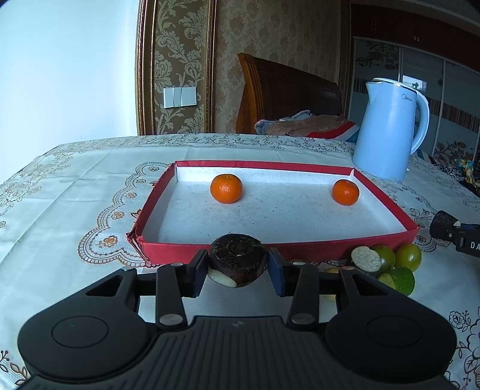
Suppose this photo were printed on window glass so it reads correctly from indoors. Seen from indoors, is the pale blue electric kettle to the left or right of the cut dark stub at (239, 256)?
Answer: right
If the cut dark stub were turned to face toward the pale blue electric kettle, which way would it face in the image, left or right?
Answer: right
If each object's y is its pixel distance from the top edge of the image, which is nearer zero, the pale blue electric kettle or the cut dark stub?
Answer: the pale blue electric kettle
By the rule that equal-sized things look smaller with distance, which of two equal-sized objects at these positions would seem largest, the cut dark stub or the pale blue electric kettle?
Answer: the cut dark stub
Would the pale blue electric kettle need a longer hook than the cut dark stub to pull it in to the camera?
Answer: yes
